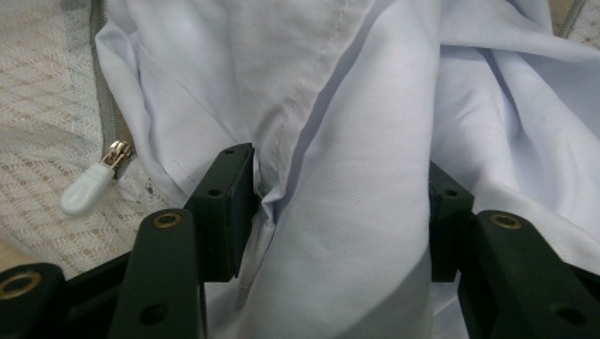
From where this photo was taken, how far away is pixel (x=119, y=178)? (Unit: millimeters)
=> 115 mm
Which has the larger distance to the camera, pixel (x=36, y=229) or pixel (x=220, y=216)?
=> pixel (x=36, y=229)
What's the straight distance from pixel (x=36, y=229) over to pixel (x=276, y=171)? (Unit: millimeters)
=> 89 mm
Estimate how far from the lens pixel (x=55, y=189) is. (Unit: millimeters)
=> 110 mm
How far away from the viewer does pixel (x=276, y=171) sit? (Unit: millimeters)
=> 87 mm
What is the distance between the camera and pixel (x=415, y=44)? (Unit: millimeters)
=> 70 mm
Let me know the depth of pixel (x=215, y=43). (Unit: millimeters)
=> 103 mm
